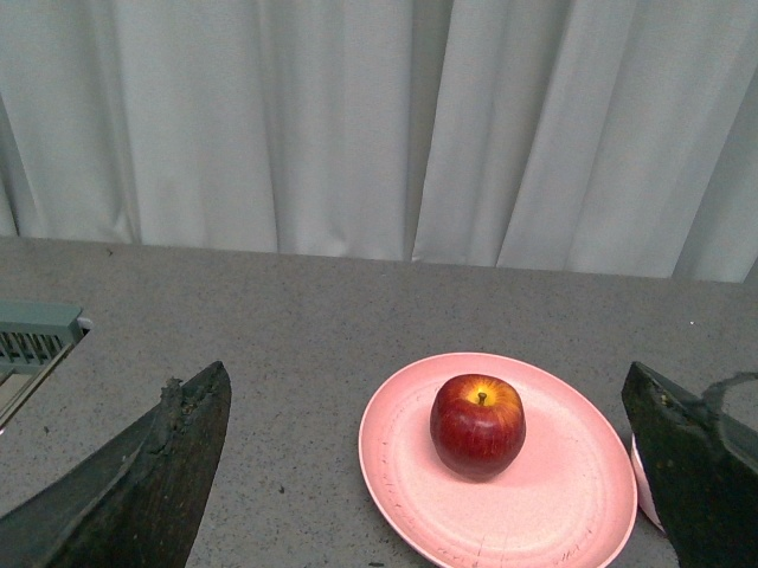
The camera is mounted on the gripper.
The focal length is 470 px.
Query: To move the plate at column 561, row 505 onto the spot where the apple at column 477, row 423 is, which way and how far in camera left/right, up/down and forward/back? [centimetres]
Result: left 7.3 centimeters, up 7.4 centimeters, back 2.2 centimeters
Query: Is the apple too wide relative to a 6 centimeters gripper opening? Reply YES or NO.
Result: YES
